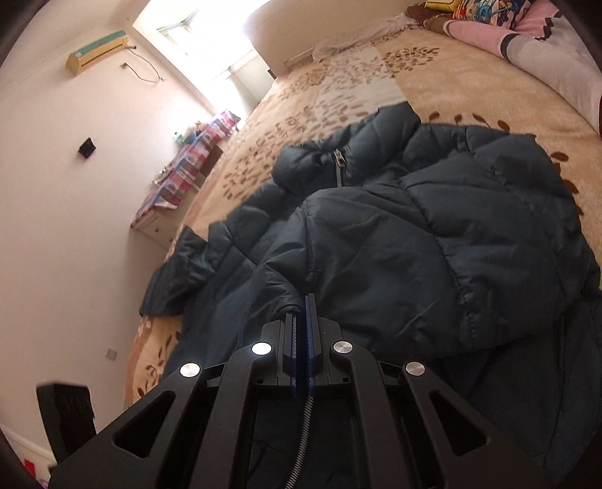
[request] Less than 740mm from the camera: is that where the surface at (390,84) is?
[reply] Yep.
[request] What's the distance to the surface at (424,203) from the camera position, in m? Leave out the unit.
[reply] 0.179
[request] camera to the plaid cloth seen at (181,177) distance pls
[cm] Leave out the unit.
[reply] 134.7
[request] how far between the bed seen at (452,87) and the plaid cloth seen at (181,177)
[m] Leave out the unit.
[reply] 1.520
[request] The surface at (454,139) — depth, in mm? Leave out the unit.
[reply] 211
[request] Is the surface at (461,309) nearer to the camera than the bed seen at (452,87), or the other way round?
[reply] surface at (461,309)
